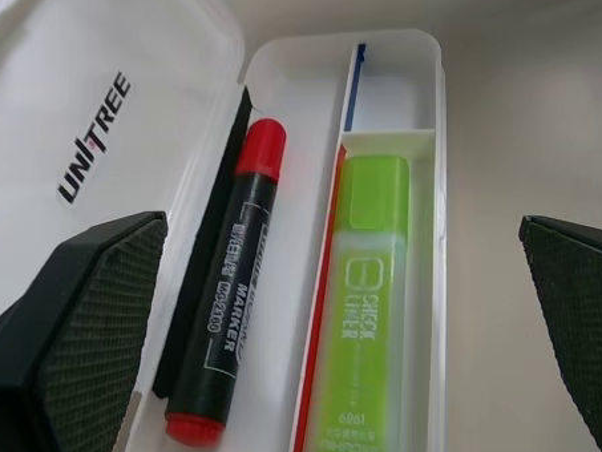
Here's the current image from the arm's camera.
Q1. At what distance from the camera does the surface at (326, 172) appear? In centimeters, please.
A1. 20.3 cm

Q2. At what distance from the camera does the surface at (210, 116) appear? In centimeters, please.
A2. 19.3 cm

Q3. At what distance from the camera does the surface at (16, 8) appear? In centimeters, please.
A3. 12.6 cm

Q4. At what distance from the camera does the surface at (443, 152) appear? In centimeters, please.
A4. 18.9 cm

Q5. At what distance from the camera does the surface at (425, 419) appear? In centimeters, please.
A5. 14.8 cm

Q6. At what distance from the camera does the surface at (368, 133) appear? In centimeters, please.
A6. 19.1 cm

